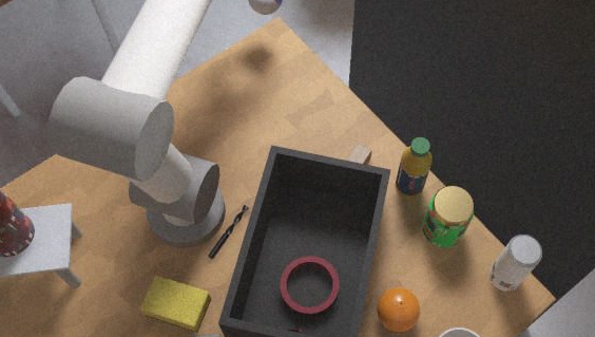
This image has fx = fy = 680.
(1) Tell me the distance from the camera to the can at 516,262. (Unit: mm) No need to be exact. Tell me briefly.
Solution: Roughly 1017 millimetres from the viewpoint.
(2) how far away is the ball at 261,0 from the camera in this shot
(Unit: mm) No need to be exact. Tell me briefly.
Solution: Depth: 1240 millimetres.
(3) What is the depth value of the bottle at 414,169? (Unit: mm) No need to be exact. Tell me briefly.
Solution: Around 1112 millimetres.
